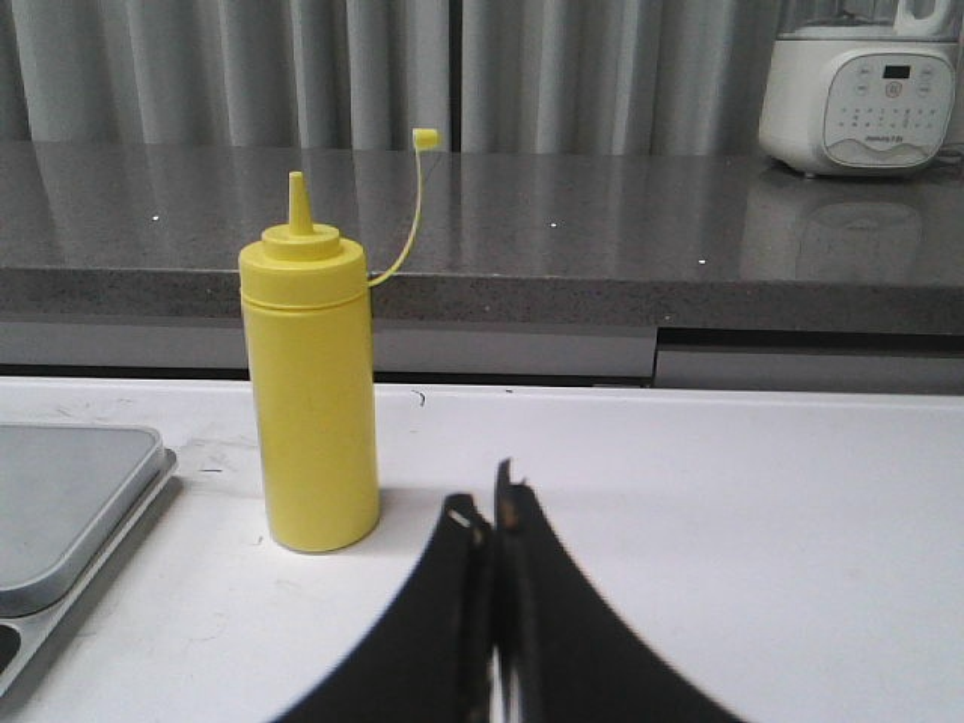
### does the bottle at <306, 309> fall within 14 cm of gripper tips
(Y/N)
N

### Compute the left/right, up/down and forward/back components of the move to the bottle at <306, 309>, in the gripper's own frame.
8.6 cm left, 3.8 cm down, 23.8 cm forward

